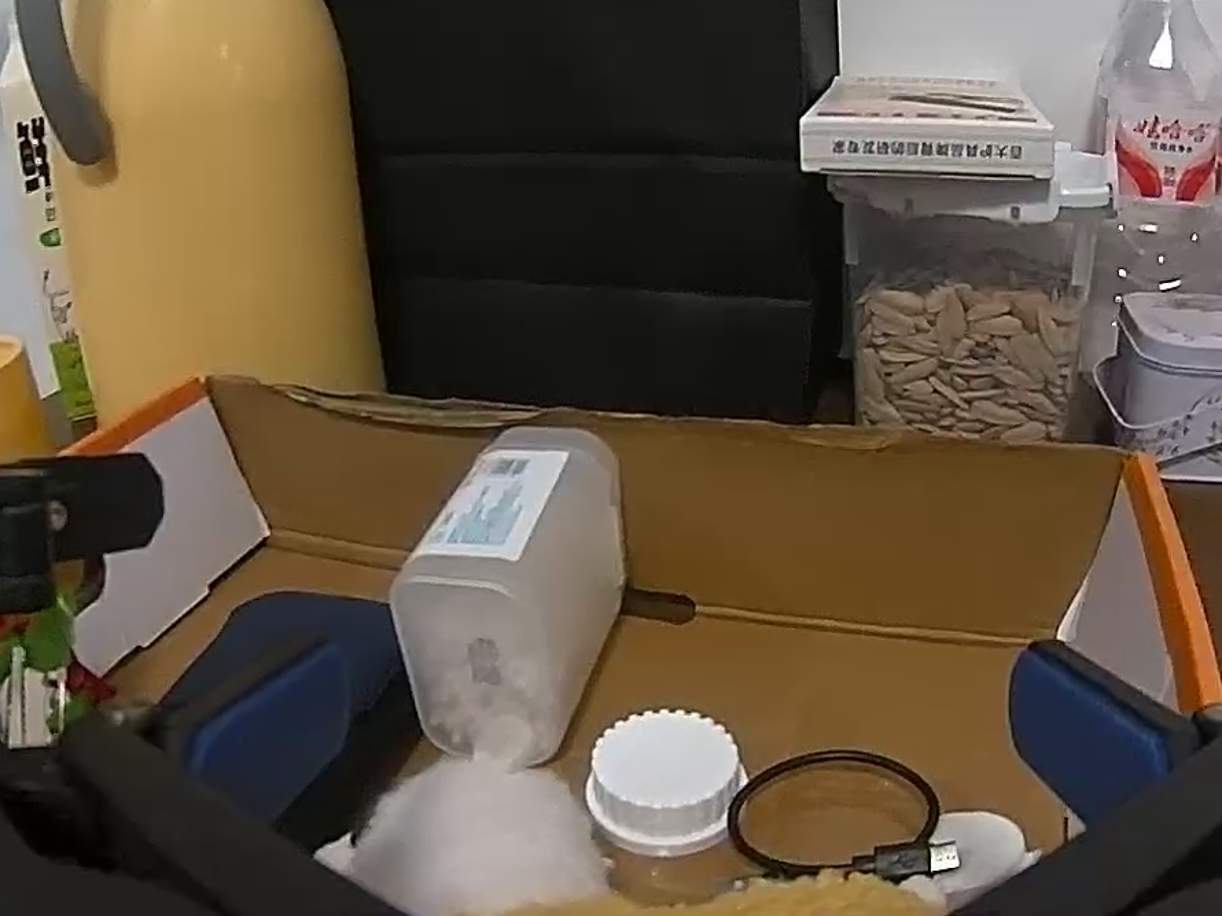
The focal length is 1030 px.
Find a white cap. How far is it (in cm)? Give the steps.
Location: (667, 775)
Endpoints: (591, 770), (735, 794)
Size in pixels = sqrt((735 - 591)^2 + (794 - 770)^2) = 146 px
True size ≈ 3.5 cm
Distance from the camera = focal length * true size / size in pixels = 1030 * 3.5 / 146 = 24.7 cm
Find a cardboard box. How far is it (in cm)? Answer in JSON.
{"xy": [820, 582], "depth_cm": 31.2}
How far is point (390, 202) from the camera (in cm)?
48.7
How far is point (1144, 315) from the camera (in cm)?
41.5
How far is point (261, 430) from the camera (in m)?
0.355
